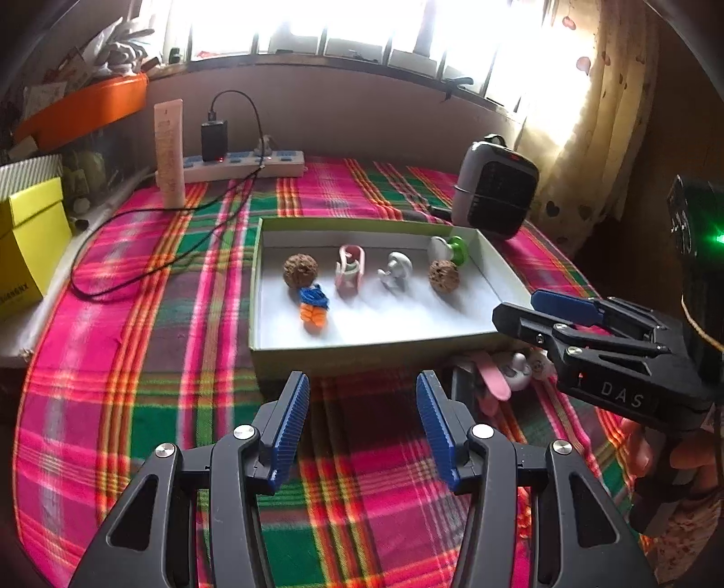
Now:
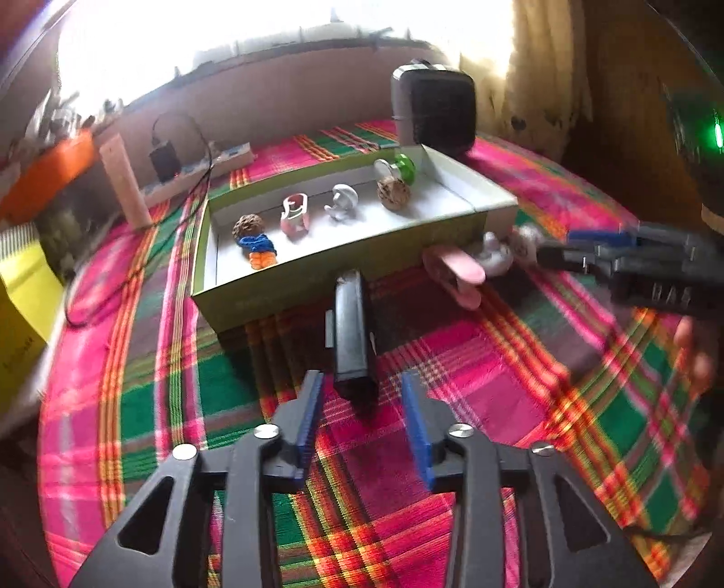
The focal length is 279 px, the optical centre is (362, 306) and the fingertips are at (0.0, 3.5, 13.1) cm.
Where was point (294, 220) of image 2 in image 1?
[348, 276]
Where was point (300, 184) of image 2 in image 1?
[357, 233]
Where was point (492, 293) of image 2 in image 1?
[506, 405]
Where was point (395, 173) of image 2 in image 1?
[449, 254]
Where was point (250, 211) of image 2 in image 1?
[302, 245]
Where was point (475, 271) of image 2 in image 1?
[503, 388]
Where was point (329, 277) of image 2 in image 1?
[380, 361]
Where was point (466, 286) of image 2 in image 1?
[491, 397]
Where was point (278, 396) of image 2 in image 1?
[318, 463]
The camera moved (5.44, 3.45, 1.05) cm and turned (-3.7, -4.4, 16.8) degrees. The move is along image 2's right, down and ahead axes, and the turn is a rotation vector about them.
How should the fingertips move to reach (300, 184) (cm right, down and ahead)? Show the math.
Same point in image 1: (357, 233)
Lens distortion: too large to triangulate
Depth by eye ≈ 25.5 cm
Right of the camera ≈ -6.2 cm
Down from the camera ≈ -12.3 cm
From the fingertips = (right, down, depth) − fingertips = (-6.2, -12.3, 25.5) − (0.0, 3.5, 13.1) = (-6.2, -15.8, 12.4) cm
Between the fingers? no
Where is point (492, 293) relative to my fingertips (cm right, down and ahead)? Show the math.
Same point in image 1: (506, 405)
Lens distortion: too large to triangulate
Depth by eye ≈ 17.0 cm
Right of the camera ≈ 8.6 cm
Down from the camera ≈ -0.9 cm
From the fingertips = (right, down, depth) − fingertips = (8.6, -0.9, 17.0) − (0.0, 3.5, 13.1) = (8.6, -4.4, 3.9) cm
Between the fingers? no
